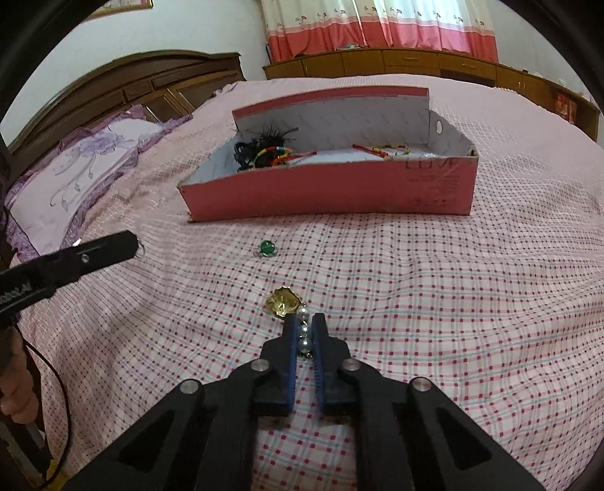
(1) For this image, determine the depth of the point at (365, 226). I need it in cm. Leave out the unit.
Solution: 16.9
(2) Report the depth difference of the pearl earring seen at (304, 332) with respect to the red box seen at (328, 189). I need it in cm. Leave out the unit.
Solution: -5.8
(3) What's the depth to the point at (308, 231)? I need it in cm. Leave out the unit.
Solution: 17.3
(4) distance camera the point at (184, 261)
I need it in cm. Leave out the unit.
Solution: 18.0
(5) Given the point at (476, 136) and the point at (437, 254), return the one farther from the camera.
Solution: point at (476, 136)
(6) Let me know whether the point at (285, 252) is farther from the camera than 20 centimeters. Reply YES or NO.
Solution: NO.
